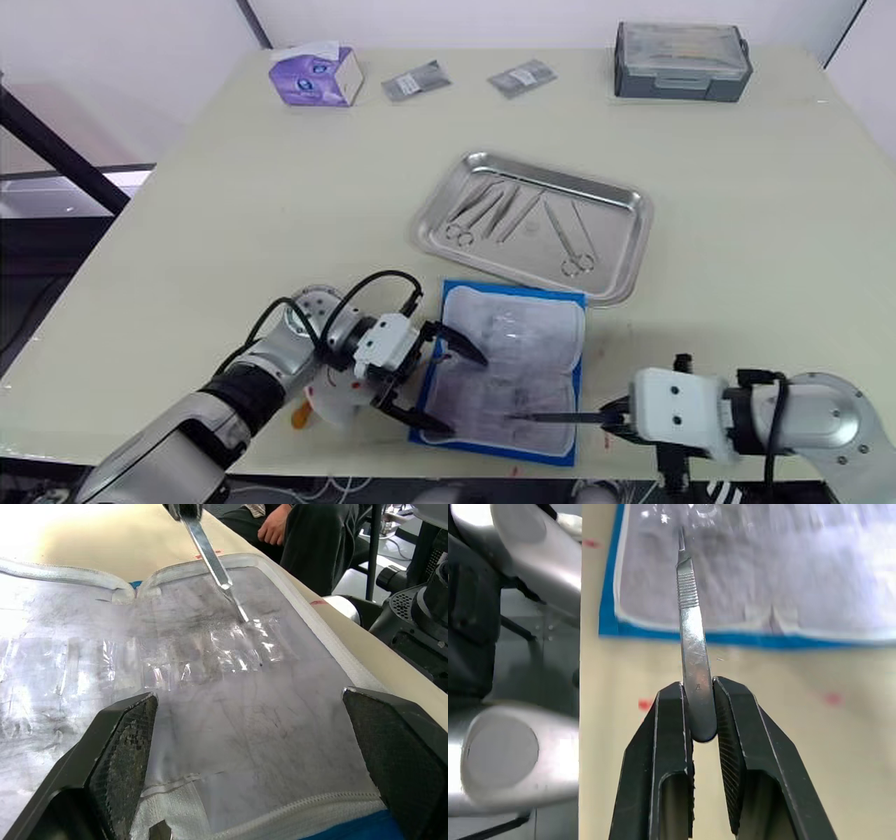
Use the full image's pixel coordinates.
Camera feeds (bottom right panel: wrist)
The point at 867,617 vs the silvery scalpel at 691,640: is the first one nearer the camera?
No

Need to know the nearer one: the point at 519,518 or the point at 887,789.
The point at 887,789

For this image, determine the depth of the point at 842,610.
5.8 inches

I'd like the distance from the camera to the point at 851,517.
6.6 inches

Distance from camera: which is greater, the point at 624,523 or the point at 714,693?
The point at 624,523

Distance between the silvery scalpel at 691,640 and the point at 851,517 please
5.7 inches

